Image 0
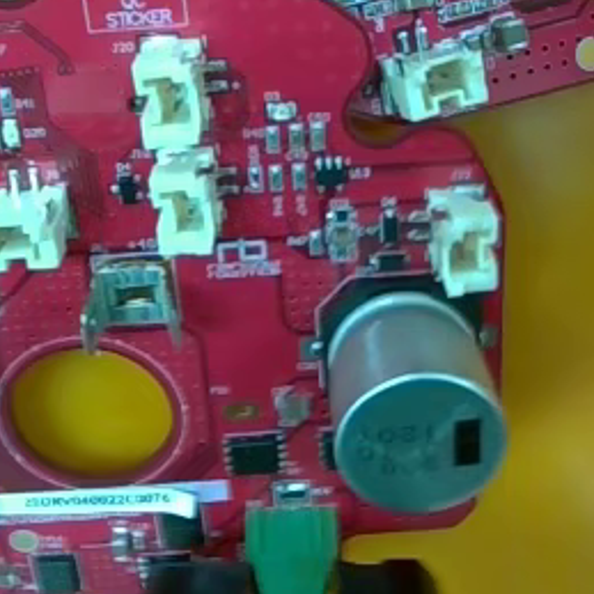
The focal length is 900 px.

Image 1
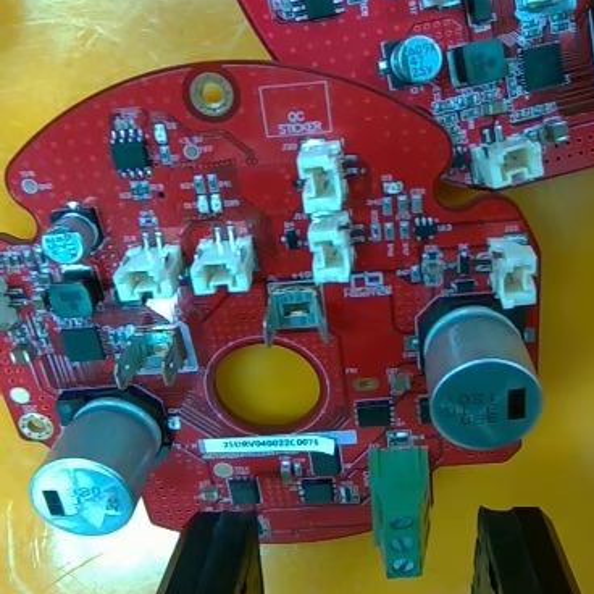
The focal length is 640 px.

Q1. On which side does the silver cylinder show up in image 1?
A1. Right.

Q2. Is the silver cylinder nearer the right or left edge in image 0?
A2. Right.

